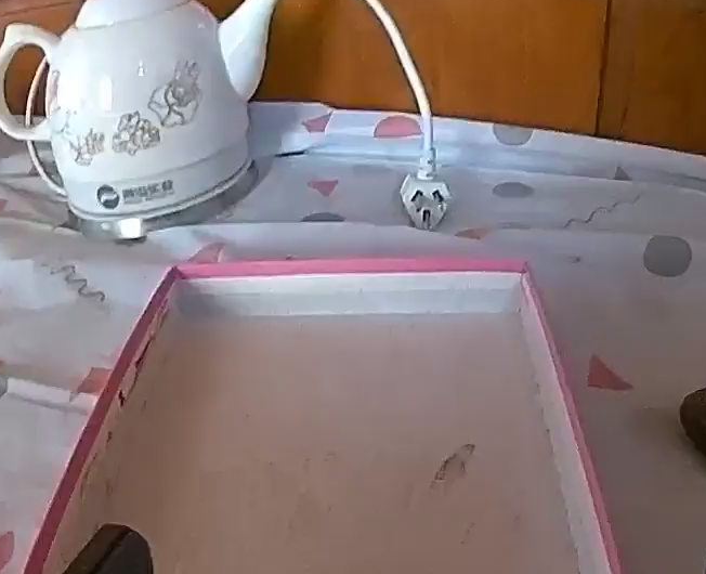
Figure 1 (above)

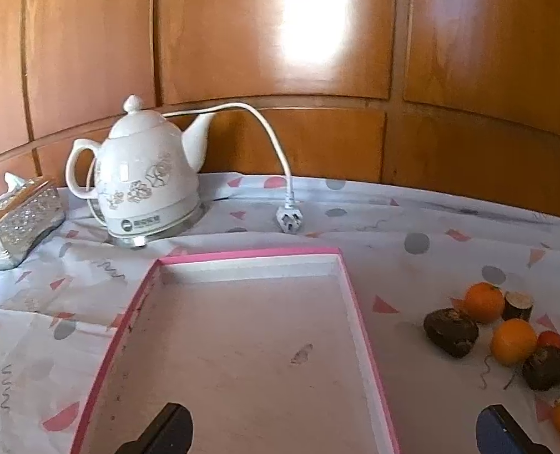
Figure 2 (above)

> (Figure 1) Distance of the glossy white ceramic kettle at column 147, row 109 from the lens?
Its depth is about 41.0 cm.
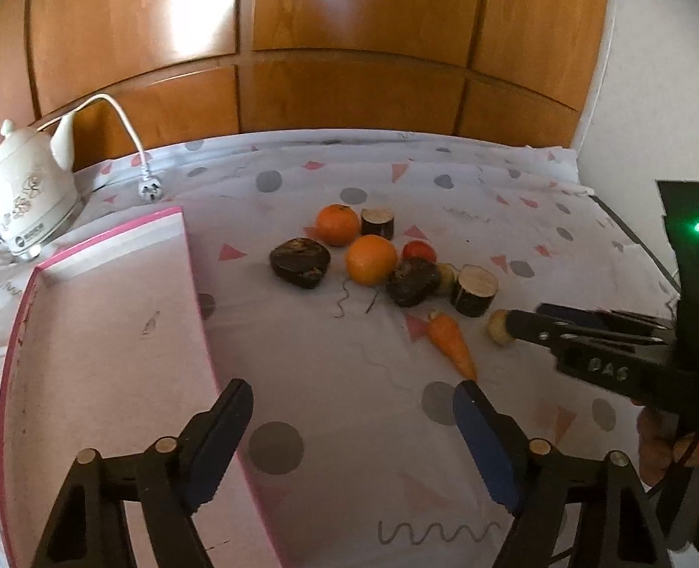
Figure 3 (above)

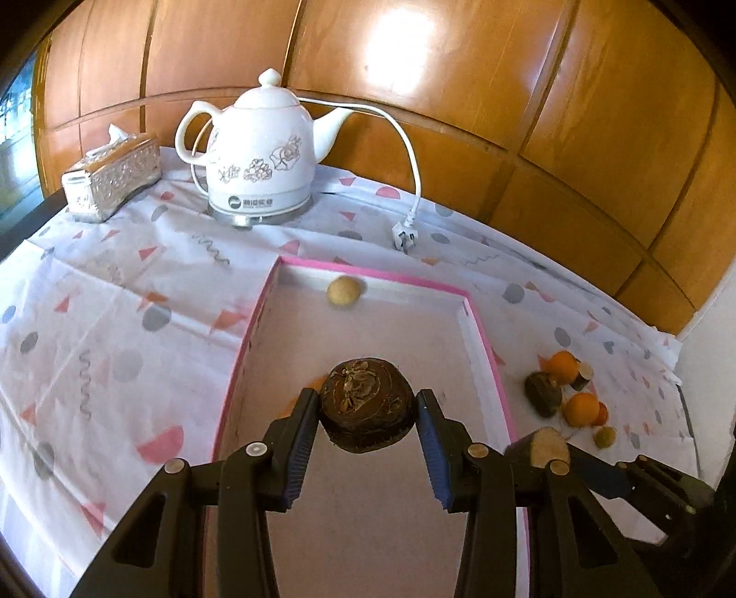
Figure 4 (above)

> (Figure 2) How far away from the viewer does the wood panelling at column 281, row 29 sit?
It's 45.5 cm away.
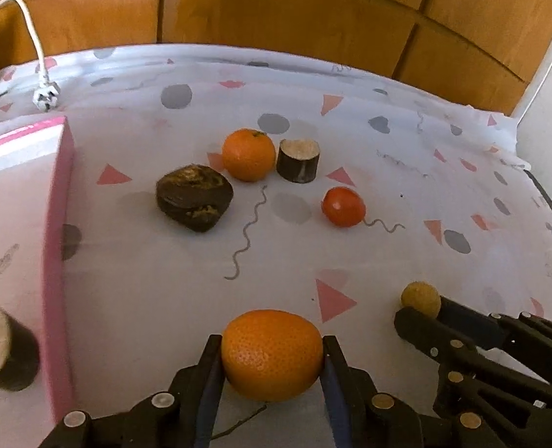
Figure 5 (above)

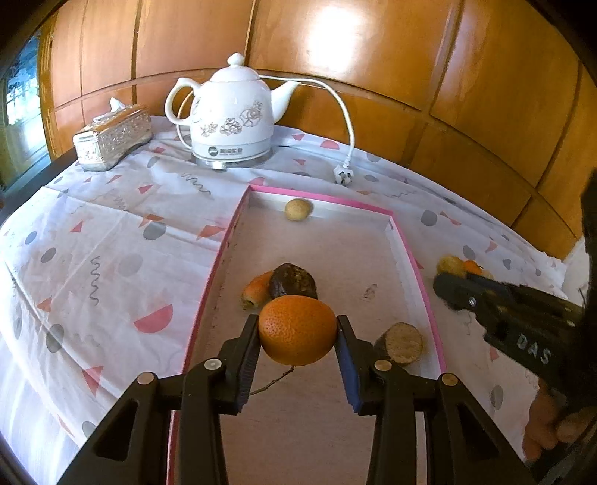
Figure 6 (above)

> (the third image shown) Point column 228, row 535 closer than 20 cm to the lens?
Yep
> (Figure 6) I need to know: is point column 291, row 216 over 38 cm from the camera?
Nope
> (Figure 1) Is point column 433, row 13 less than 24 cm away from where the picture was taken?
Nope
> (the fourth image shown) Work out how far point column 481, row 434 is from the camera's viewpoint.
Roughly 19.4 cm.
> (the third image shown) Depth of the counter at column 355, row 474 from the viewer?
I'd estimate 13.8 cm.
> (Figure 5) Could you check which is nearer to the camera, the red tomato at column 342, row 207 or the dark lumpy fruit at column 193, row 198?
The dark lumpy fruit is nearer.
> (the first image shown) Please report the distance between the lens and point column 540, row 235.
39.2 cm, roughly.
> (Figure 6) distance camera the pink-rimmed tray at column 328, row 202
It's about 27.3 cm away.
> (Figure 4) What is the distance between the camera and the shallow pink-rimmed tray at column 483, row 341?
About 22.9 cm.
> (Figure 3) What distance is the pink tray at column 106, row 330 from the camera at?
Roughly 18.0 cm from the viewpoint.
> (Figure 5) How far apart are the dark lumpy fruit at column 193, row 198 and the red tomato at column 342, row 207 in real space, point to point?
It's about 9.6 cm.
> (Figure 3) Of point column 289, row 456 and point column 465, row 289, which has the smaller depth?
Pretty sure it's point column 289, row 456.
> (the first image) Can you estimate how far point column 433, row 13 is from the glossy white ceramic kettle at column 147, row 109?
I get 23.8 cm.
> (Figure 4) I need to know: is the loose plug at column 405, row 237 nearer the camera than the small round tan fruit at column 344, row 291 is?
Nope
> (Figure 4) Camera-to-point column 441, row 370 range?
About 22.9 cm from the camera.
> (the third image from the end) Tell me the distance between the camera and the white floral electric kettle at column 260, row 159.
Estimated at 26.1 cm.
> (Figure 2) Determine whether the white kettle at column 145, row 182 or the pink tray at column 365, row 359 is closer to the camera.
The pink tray, it seems.
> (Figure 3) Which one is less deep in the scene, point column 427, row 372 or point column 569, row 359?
point column 569, row 359
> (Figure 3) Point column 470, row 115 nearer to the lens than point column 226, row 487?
Nope
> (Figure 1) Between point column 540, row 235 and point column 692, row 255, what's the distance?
Straight line: 9.6 cm.
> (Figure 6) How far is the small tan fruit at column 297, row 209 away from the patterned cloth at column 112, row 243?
roughly 22.8 cm
